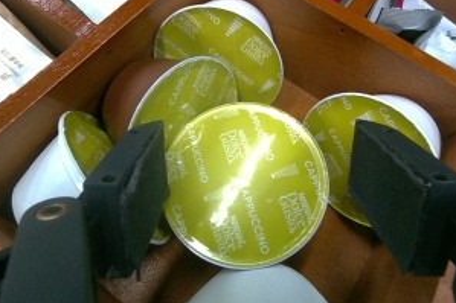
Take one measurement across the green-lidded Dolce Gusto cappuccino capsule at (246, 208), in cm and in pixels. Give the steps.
Physical size ≈ 5.0 cm
Opposite edges: (246, 102), (246, 268)
Size in the image = 268 − 102 = 166 px
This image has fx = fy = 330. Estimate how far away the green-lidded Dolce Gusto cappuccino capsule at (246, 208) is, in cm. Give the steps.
Distance from the camera = focal length × physical size / size in the image = 330 × 5.0 / 166 = 9.9 cm
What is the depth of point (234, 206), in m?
0.099
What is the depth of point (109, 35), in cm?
10.8
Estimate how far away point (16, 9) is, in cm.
12.2
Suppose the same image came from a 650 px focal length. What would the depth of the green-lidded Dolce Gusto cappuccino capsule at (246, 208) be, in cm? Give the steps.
Distance from the camera = focal length × physical size / size in the image = 650 × 5.0 / 166 = 19.6 cm
